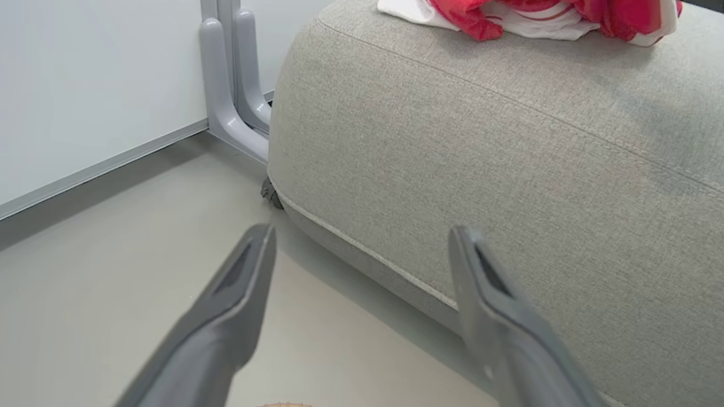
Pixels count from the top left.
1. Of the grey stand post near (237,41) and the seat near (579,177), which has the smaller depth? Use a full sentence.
Between the seat near (579,177) and the grey stand post near (237,41), the nearer to the camera turns out to be the seat.
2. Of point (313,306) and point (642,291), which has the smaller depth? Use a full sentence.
Between point (642,291) and point (313,306), the nearer to the camera turns out to be point (642,291).
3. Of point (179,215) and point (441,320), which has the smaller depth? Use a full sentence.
Between point (441,320) and point (179,215), the nearer to the camera turns out to be point (441,320).
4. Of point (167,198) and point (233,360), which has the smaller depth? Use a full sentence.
Between point (233,360) and point (167,198), the nearer to the camera turns out to be point (233,360).
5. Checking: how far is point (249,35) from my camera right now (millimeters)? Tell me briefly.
The image puts point (249,35) at a depth of 699 mm.
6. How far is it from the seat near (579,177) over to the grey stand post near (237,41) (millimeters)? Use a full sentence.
A straight line from the seat near (579,177) to the grey stand post near (237,41) would be 557 mm long.
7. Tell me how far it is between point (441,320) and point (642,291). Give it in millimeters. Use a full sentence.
The vector from point (441,320) to point (642,291) has a length of 214 mm.
